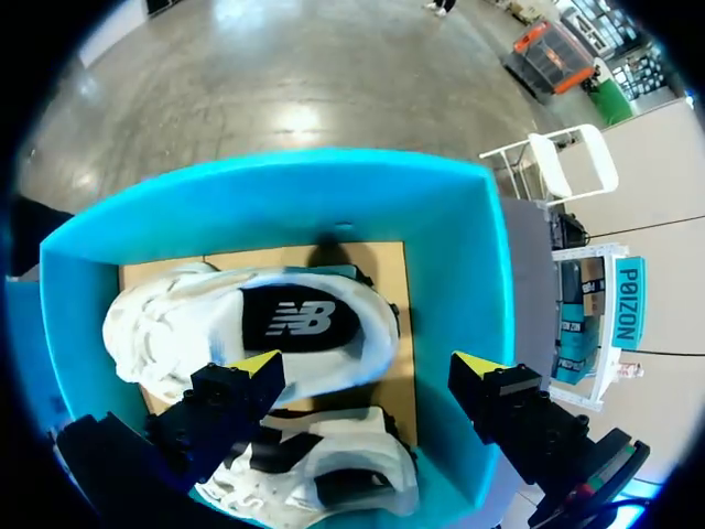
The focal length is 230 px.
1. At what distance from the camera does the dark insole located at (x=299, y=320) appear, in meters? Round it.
Approx. 0.17 m
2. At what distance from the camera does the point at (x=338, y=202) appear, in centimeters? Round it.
Approx. 14 cm
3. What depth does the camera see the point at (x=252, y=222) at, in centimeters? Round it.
Approx. 14 cm
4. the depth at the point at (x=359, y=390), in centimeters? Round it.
Approx. 23 cm
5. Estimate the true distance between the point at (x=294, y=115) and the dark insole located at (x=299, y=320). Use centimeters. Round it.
Approx. 126 cm
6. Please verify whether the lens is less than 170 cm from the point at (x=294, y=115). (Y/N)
Y
